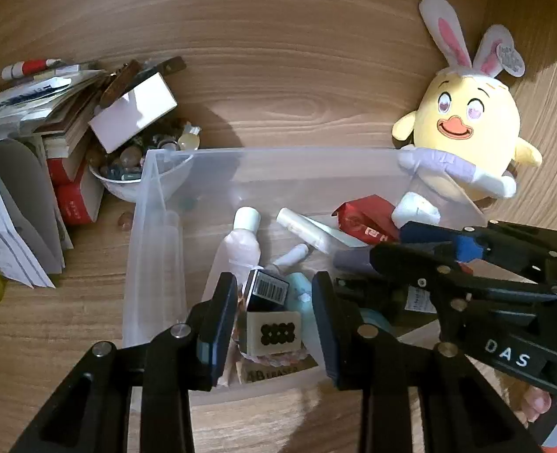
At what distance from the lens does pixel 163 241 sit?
179mm

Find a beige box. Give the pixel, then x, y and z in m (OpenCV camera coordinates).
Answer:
[274,331], at (-0.002, 0.059, 0.143)

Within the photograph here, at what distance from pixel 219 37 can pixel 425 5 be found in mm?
262

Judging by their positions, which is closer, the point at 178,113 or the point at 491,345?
the point at 491,345

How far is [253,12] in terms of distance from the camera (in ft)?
0.670

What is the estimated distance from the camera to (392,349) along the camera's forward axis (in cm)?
6.9

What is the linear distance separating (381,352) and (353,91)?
320 millimetres

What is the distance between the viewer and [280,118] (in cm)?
30.4

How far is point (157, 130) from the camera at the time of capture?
217 millimetres

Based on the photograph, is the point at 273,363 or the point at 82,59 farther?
the point at 82,59

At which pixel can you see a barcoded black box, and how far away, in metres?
(268,290), 0.166 metres

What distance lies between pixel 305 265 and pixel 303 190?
0.066 metres

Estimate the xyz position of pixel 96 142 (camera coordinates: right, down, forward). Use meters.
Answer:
(-0.163, -0.073, 0.193)

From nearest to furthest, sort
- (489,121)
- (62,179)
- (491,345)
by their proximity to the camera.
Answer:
(491,345) → (62,179) → (489,121)

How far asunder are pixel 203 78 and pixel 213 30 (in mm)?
54

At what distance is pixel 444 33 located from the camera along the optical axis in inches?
9.06

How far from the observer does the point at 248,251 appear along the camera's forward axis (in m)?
0.199

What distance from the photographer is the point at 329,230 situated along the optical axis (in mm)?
225

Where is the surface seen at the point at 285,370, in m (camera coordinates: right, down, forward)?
(0.004, 0.087, 0.146)

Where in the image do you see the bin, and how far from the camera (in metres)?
(276, 157), 0.201 metres
